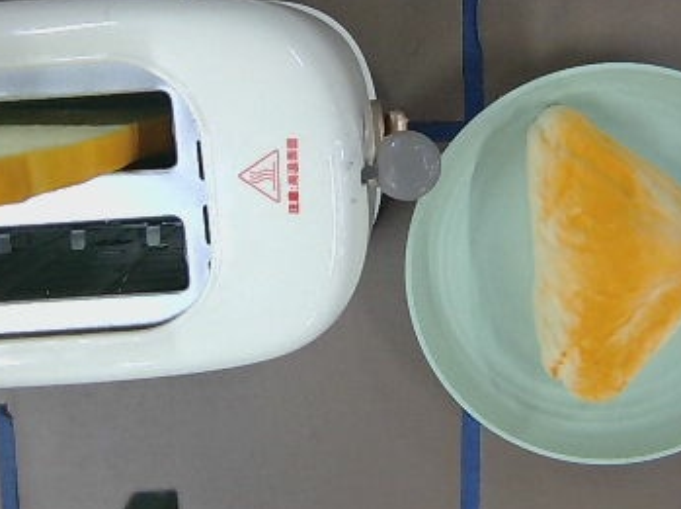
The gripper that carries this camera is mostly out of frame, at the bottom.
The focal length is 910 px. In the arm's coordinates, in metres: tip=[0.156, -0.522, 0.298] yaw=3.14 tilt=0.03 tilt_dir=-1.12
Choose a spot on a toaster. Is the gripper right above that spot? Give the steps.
Toaster: at (207, 256)
Where the gripper would land: (418, 252)
Error right in the picture ~ -0.071 m
Error up in the picture ~ 0.022 m
Picture right, in the arm's axes = (cos(yaw), sin(yaw)) = (cos(3.14), sin(3.14)) = (-1.000, 0.002)
Picture up, in the arm's axes = (-sin(yaw), cos(yaw)) = (-0.002, -1.000)
Move = error right * picture right + error up * picture up = -0.071 * (-1.000, 0.002) + 0.022 * (-0.002, -1.000) = (0.071, -0.022) m
New position = tip + move = (0.156, -0.522) + (0.071, -0.022) = (0.227, -0.544) m
Length of the move = sqrt(0.071**2 + (-0.022)**2) = 0.074 m
Lined up (within 0.02 m)? 0.074 >= 0.02, so no
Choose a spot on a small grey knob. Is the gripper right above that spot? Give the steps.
Small grey knob: at (406, 162)
Where the gripper would land: (418, 252)
Error right in the picture ~ -0.005 m
Error up in the picture ~ 0.050 m
Picture right, in the arm's axes = (cos(yaw), sin(yaw)) = (cos(3.14), sin(3.14)) = (-1.000, 0.002)
Picture up, in the arm's axes = (-sin(yaw), cos(yaw)) = (-0.002, -1.000)
Move = error right * picture right + error up * picture up = -0.005 * (-1.000, 0.002) + 0.050 * (-0.002, -1.000) = (0.005, -0.050) m
New position = tip + move = (0.156, -0.522) + (0.005, -0.050) = (0.161, -0.572) m
Length of the move = sqrt(0.005**2 + (-0.050)**2) = 0.050 m
Lined up (within 0.02 m)? 0.050 >= 0.02, so no
